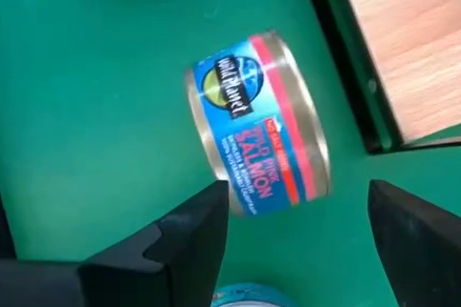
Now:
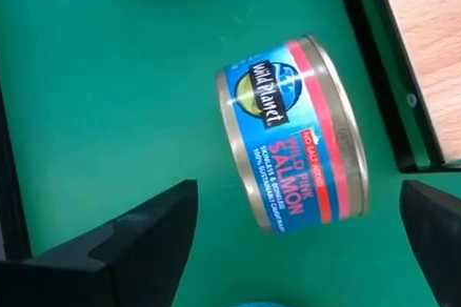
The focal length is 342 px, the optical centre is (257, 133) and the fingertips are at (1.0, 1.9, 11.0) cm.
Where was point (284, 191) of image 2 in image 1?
[252, 176]
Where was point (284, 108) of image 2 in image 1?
[248, 99]
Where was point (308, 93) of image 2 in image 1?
[270, 84]
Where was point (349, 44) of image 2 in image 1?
[316, 34]
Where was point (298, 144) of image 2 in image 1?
[262, 132]
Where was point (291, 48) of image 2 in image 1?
[253, 43]
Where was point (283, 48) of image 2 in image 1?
[246, 43]
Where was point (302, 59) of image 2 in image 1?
[264, 52]
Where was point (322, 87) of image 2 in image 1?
[283, 79]
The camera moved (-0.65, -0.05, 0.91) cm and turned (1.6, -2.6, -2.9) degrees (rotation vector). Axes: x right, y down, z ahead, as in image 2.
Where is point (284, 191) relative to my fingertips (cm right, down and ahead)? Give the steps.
Same point in image 1: (252, 176)
Lens distortion: small
With the camera's turn undone = (252, 176) rotated by (-1.6, 2.6, 2.9) degrees = (265, 186)
Shift in x = 265 − 284 = -19 px
Pixels from centre = 265 − 257 = 8 px
Depth = (focal length × move right − pixels from centre × move ahead) / shift = (342 × (-0.65) − 8 × 0.91) / (-19) = (-222.3 − 7.28) / (-19) = -229.58 / (-19) = 12.1 cm
Right of the camera = (x − centre x) × depth / focal length = (284 − 257) × 12.1 / 342 = 1.0 cm
Down from the camera = (y − centre y) × depth / focal length = (191 − 133) × 12.1 / 342 = 2.1 cm
From the fingertips = (right, down, depth) − fingertips = (1.0, 2.1, 12.1) − (1.0, 1.9, 11.0) = (0.0, 0.2, 1.1) cm
Between the fingers? maybe
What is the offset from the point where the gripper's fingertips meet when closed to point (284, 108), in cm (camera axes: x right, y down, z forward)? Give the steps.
Same point in image 1: (248, 99)
Lens distortion: small
With the camera's turn undone = (248, 99) rotated by (-1.6, 2.6, 2.9) degrees = (265, 109)
Shift in x = 265 − 284 = -19 px
Pixels from centre = 265 − 257 = 8 px
Depth = (focal length × move right − pixels from centre × move ahead) / shift = (342 × (-0.65) − 8 × 0.91) / (-19) = (-222.3 − 7.28) / (-19) = -229.58 / (-19) = 12.1 cm
Right of the camera = (x − centre x) × depth / focal length = (284 − 257) × 12.1 / 342 = 1.0 cm
Down from the camera = (y − centre y) × depth / focal length = (108 − 133) × 12.1 / 342 = -0.9 cm
From the fingertips = (right, down, depth) − fingertips = (1.0, -0.9, 12.1) − (1.0, 1.9, 11.0) = (0.0, -2.8, 1.1) cm
Between the fingers? no
